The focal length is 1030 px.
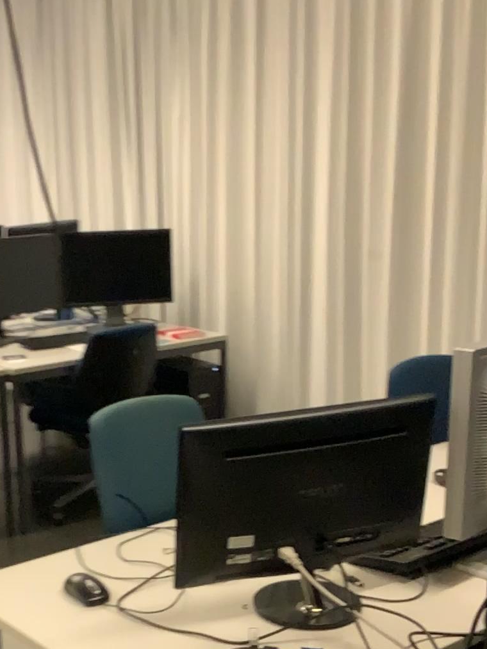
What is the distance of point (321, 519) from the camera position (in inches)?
72.8

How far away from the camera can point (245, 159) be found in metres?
4.95

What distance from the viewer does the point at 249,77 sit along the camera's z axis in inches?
191

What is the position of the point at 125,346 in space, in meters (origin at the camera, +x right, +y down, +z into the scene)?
(-0.53, 0.10, 4.57)

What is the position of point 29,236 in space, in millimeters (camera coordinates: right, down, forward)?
(-1040, -427, 4975)

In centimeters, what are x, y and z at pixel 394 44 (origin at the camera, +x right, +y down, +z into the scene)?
(60, -112, 431)

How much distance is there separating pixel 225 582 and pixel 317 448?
331 mm

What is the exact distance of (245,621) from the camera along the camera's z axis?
5.94 feet

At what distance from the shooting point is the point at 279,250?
4.87 m

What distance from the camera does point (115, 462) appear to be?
258 centimetres

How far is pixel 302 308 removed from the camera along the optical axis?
487 centimetres

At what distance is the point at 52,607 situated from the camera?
1.86 metres

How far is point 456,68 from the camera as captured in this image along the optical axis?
4101 millimetres
